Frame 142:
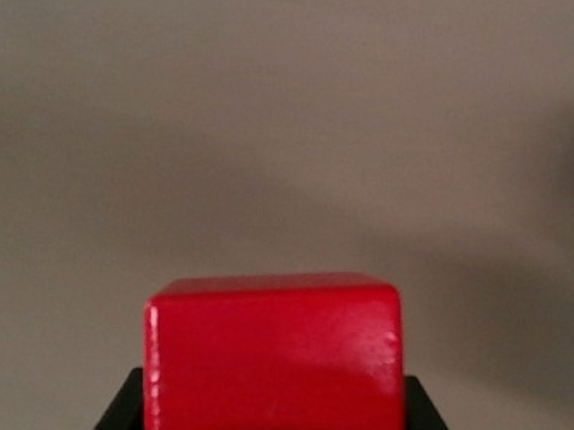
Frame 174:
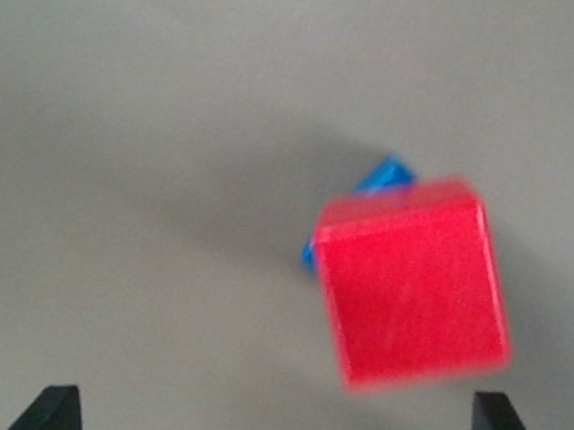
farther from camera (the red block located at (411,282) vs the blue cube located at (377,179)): blue cube
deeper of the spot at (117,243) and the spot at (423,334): spot at (117,243)
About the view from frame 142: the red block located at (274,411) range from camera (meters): 0.13
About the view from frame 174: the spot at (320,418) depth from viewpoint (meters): 0.31
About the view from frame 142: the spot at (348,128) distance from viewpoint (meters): 0.26
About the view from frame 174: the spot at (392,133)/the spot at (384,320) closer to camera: spot at (384,320)
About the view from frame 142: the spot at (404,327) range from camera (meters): 0.28
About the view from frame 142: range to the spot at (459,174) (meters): 0.25
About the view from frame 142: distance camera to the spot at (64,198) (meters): 0.33
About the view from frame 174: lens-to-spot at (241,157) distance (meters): 0.29
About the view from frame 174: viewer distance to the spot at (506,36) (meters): 0.27
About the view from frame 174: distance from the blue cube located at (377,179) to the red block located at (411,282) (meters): 0.08
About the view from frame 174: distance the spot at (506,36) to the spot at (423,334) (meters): 0.15
